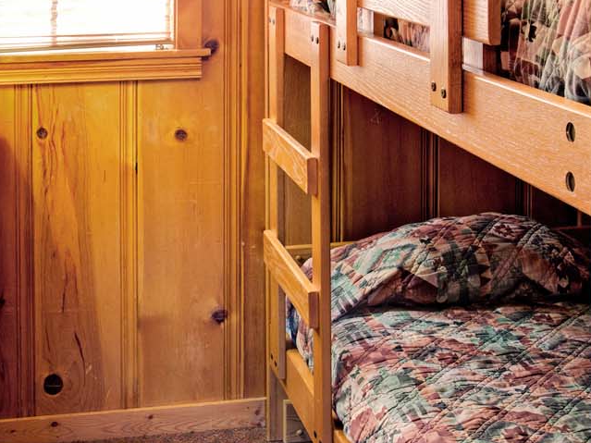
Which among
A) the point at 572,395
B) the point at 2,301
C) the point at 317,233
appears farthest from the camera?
the point at 2,301

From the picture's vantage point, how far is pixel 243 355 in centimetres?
336

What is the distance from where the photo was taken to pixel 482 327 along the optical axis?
8.80ft

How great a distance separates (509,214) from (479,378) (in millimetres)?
957

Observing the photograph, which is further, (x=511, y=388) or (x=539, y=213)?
(x=539, y=213)

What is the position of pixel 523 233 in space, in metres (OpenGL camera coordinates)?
(0.51, -0.03, -2.95)

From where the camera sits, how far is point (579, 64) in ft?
4.76

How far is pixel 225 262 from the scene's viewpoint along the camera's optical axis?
131 inches

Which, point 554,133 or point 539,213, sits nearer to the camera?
point 554,133

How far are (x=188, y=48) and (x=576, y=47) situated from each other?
6.04 ft

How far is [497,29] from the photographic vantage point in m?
1.64

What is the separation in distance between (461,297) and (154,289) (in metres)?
0.85

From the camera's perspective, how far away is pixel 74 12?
10.3 ft

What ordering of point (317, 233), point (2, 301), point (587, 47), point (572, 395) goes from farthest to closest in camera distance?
point (2, 301) → point (317, 233) → point (572, 395) → point (587, 47)

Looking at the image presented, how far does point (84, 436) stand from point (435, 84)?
5.74 ft

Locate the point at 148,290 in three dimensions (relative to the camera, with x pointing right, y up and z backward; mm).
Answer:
(-370, -175, -3291)

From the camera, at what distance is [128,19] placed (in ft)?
10.4

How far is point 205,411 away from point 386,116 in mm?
875

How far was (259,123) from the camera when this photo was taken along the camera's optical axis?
3298 millimetres

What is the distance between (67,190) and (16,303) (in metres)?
0.30

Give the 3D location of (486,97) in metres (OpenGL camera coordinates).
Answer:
(0.24, 0.16, -1.68)

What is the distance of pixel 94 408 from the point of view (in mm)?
3291

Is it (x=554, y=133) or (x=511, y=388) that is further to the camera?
(x=511, y=388)
